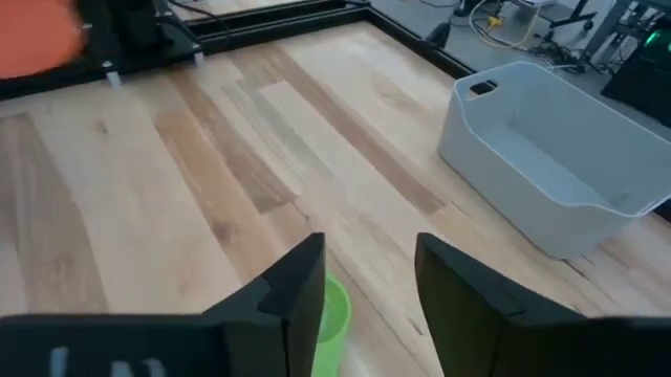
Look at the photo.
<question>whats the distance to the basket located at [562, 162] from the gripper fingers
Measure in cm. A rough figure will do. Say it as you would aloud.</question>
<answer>Thirty-eight centimetres.</answer>
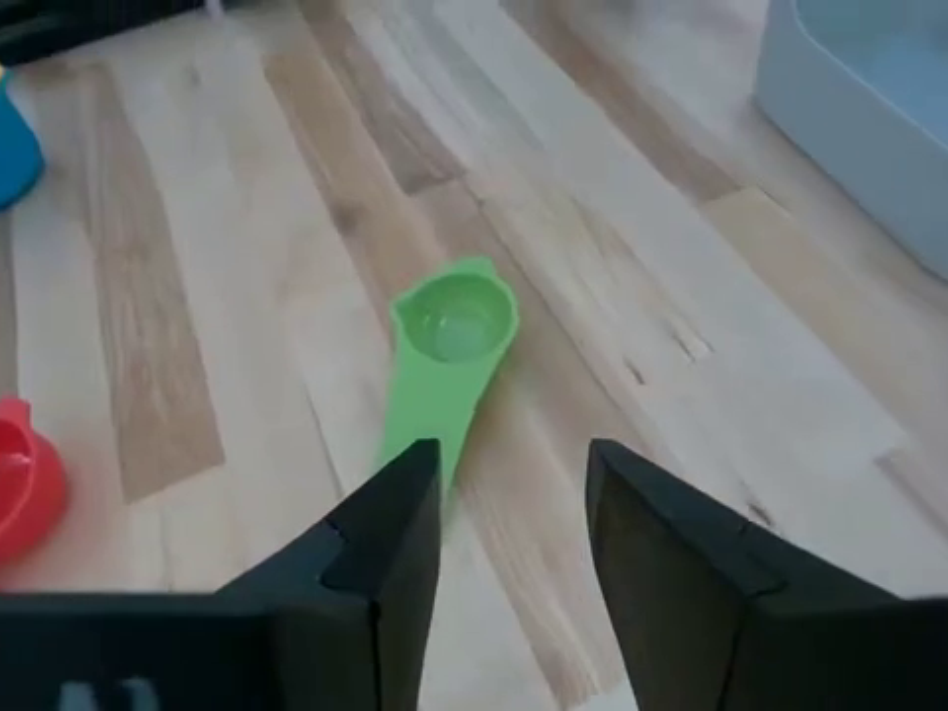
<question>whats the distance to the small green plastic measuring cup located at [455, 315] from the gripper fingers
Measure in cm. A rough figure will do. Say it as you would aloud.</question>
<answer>Nineteen centimetres.</answer>
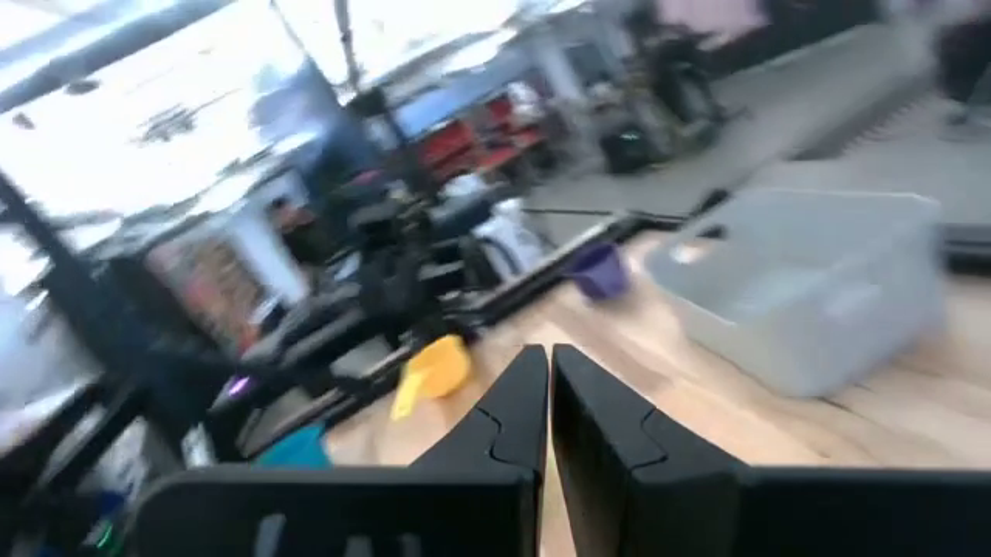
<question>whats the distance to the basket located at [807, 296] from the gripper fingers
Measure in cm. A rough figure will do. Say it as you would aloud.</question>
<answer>Twenty-six centimetres.</answer>
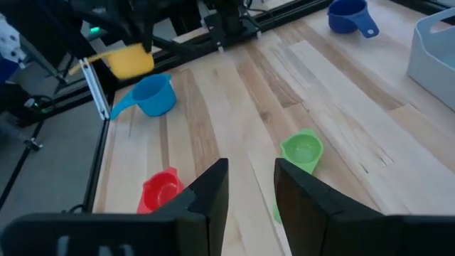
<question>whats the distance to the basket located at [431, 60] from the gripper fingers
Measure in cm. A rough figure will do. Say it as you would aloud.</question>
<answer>Thirty-six centimetres.</answer>
